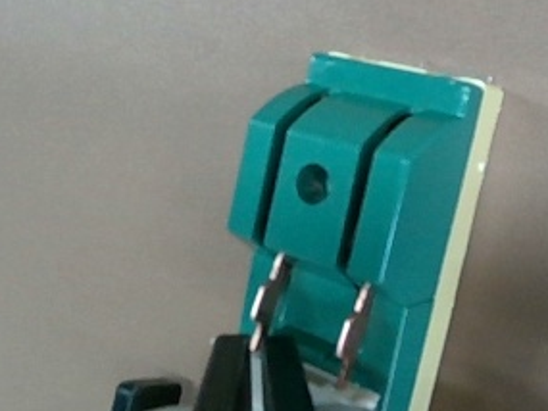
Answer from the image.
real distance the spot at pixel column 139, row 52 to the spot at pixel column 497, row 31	5 inches
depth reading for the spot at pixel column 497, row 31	7 inches
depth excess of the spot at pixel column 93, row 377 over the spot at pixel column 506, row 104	3 inches
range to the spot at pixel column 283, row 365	6 inches
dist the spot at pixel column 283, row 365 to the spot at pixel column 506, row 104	3 inches
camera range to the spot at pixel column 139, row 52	10 inches
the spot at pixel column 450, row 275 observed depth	7 inches
